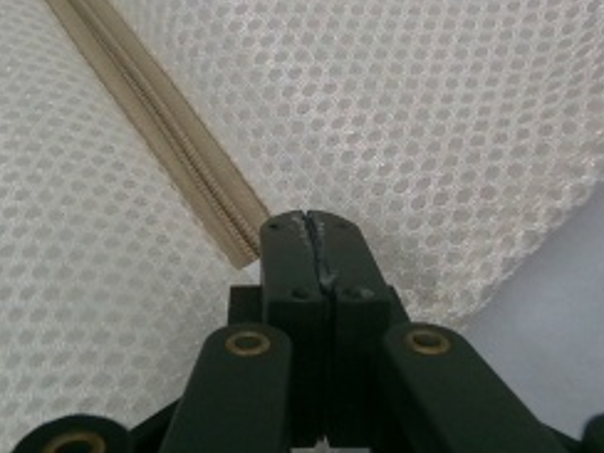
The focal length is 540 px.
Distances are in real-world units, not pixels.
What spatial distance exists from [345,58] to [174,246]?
53 mm

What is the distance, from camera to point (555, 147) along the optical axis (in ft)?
0.320

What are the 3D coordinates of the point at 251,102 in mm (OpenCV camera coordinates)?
(-11, -26, 114)

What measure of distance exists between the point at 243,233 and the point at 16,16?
97 millimetres

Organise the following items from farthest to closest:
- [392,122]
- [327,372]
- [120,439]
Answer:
1. [392,122]
2. [327,372]
3. [120,439]

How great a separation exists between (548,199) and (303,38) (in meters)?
0.060

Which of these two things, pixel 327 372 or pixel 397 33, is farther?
pixel 397 33

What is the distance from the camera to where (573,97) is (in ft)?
0.332

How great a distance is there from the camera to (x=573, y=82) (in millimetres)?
103

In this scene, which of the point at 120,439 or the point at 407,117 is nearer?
the point at 120,439

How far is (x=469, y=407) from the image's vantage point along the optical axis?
57mm

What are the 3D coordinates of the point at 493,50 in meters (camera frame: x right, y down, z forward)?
(0.038, -0.035, 0.112)

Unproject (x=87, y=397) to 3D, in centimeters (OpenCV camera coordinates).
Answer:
(-3.6, 2.9, 8.7)

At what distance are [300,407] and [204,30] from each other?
0.090 metres

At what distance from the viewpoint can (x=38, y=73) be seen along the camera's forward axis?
128 mm

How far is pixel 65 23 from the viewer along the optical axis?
0.149m

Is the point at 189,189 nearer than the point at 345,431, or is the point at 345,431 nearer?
the point at 345,431

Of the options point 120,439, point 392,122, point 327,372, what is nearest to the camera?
point 120,439

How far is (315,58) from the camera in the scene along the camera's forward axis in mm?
115

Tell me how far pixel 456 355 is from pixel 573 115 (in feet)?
0.186

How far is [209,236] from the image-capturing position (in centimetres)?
10.4

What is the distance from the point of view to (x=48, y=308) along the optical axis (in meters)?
0.093

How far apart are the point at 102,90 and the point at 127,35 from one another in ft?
0.062
